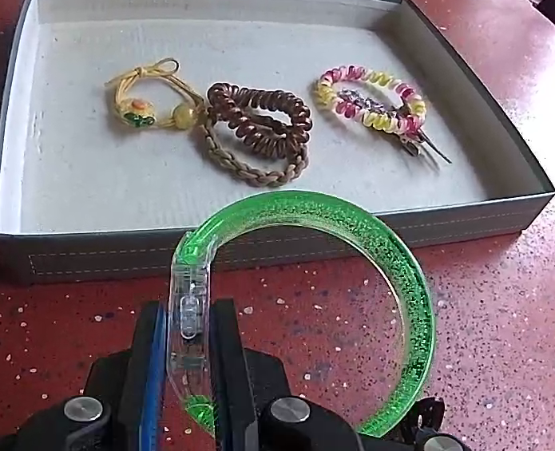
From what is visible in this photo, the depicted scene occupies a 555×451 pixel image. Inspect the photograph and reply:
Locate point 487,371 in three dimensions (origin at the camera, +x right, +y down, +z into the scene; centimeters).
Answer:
(10.6, 7.2, 22.1)

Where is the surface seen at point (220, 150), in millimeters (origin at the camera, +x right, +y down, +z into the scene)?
(-28, -38, 246)

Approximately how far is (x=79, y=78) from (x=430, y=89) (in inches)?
9.69

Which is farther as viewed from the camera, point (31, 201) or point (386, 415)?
point (31, 201)

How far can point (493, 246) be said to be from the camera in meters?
0.27

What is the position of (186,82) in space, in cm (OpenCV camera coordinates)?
(-5.3, -8.6, 28.4)

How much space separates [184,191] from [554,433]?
0.23 metres

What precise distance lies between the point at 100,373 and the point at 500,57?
462 millimetres

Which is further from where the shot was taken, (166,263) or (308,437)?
(166,263)

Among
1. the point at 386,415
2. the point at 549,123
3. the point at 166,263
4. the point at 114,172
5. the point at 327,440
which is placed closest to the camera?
the point at 327,440

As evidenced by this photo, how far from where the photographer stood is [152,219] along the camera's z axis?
22.2cm

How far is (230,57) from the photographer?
0.31 meters

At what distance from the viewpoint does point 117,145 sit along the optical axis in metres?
0.24

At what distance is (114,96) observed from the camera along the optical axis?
0.26m

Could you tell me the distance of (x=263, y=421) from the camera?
0.08 m

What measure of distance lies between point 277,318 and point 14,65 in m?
0.18

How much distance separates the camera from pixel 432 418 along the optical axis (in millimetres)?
179

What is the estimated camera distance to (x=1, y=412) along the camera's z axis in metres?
0.16

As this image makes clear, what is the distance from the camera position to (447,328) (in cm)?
23.0

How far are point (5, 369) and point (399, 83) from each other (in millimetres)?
282

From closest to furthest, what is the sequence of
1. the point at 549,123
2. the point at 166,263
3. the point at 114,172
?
1. the point at 166,263
2. the point at 114,172
3. the point at 549,123

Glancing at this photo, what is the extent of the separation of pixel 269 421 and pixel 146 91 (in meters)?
0.23
